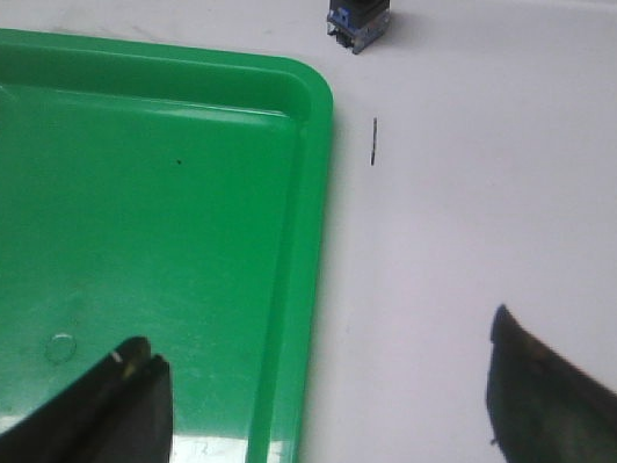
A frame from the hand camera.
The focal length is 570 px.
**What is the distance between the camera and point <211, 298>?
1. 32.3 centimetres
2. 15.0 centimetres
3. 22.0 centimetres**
1. 32.3 centimetres

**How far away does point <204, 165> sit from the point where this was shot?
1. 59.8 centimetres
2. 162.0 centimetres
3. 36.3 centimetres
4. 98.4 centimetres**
3. 36.3 centimetres

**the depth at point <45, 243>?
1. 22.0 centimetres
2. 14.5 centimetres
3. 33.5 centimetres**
3. 33.5 centimetres

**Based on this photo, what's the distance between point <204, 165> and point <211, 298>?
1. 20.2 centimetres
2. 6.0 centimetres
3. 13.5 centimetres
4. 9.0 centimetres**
4. 9.0 centimetres

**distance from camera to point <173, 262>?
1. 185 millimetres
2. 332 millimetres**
2. 332 millimetres

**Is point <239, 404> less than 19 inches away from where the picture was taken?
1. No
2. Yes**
2. Yes

